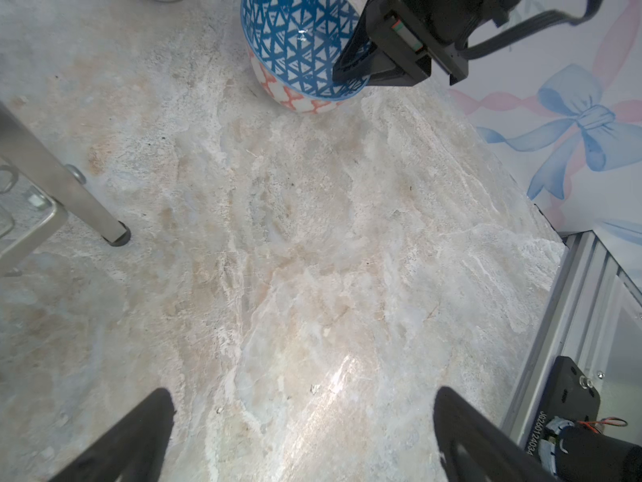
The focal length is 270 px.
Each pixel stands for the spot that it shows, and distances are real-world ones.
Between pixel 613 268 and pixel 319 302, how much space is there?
492 millimetres

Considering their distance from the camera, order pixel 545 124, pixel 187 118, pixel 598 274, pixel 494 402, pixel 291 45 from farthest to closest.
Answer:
pixel 598 274, pixel 545 124, pixel 494 402, pixel 291 45, pixel 187 118

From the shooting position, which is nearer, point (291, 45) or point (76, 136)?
point (76, 136)

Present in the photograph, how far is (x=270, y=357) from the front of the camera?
0.210 metres

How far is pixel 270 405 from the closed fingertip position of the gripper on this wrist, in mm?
132

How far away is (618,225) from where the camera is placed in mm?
418

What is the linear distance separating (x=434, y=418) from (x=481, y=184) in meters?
0.338

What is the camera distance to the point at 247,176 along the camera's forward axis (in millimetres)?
237

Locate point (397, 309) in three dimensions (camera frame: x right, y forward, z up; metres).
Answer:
(0.074, 0.269, -0.063)

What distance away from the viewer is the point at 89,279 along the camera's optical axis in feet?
0.570

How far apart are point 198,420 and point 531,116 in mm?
522

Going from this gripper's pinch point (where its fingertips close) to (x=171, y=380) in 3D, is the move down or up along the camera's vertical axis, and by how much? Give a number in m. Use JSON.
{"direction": "down", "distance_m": 0.038}

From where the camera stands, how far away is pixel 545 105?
1.270ft

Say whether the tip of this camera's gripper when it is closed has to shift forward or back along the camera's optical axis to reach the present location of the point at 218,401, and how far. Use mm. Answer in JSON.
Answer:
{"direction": "forward", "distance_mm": 97}

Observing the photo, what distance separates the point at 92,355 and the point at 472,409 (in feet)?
0.698

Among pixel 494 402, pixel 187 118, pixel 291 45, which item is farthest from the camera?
pixel 494 402

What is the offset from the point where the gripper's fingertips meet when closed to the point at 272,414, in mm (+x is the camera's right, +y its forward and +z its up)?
(-31, 109, -71)

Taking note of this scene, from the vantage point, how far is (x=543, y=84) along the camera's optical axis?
1.233 ft

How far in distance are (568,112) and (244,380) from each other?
0.489 metres

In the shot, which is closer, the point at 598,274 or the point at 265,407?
the point at 265,407

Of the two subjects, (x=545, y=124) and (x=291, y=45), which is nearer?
(x=291, y=45)

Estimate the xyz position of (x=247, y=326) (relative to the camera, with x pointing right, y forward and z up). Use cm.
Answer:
(-5.9, 20.9, -6.4)

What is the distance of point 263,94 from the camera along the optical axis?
0.263 metres

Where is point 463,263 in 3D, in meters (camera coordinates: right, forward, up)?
(0.161, 0.320, -0.025)

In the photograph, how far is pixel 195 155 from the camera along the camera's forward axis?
0.729ft

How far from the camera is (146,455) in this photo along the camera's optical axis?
0.074 metres

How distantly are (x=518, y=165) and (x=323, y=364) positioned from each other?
435mm
